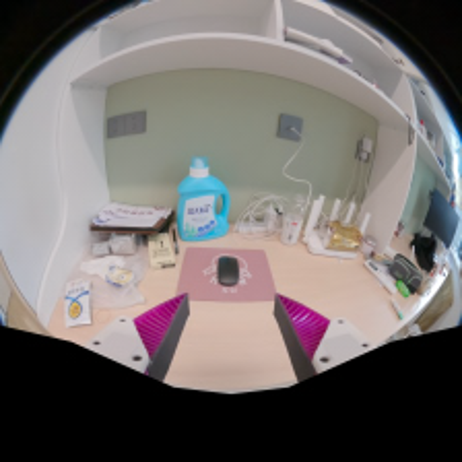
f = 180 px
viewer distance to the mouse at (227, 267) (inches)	20
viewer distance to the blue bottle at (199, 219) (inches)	22
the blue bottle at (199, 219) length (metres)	0.27
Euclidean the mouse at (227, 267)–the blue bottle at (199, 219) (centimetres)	18
